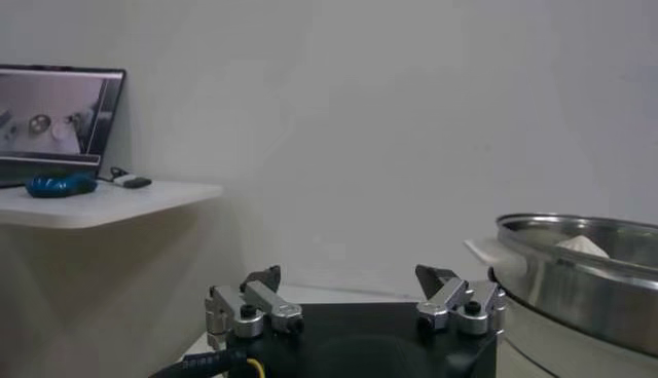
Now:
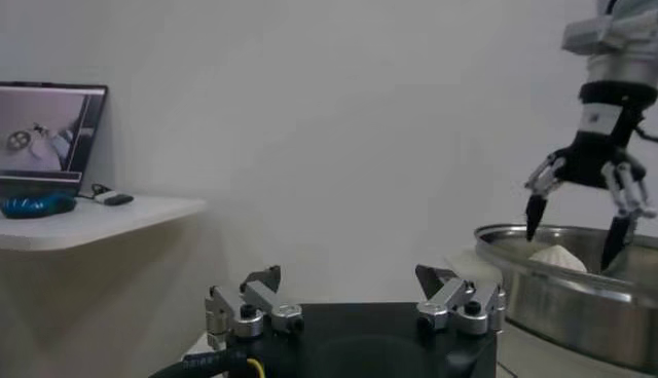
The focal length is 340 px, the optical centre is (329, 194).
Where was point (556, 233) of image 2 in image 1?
[580, 224]
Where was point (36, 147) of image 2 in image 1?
[56, 130]
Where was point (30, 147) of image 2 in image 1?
[50, 130]
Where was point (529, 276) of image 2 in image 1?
[555, 264]
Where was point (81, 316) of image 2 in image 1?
[100, 297]
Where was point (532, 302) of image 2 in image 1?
[556, 290]
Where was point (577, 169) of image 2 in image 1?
moved
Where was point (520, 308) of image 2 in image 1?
[545, 296]
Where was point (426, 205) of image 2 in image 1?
[442, 194]
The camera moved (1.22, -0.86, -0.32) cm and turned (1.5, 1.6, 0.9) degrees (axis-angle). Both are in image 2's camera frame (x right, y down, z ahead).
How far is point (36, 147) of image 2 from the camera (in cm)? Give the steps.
Same point in image 1: (56, 130)
Lens distortion: small
With the camera's turn undone = (56, 130) rotated by (-1.5, -1.6, -0.9) degrees = (40, 142)
Parallax in y = 142 - 147 = -5 px, too small to triangulate
Depth: about 68.2 cm
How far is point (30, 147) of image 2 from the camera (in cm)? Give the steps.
Same point in image 1: (50, 130)
Lens distortion: small
With the camera's turn undone = (50, 130) rotated by (-1.5, -1.6, -0.9) degrees = (34, 142)
Parallax in y = 142 - 147 = -5 px, too small to triangulate
Depth: about 68.3 cm
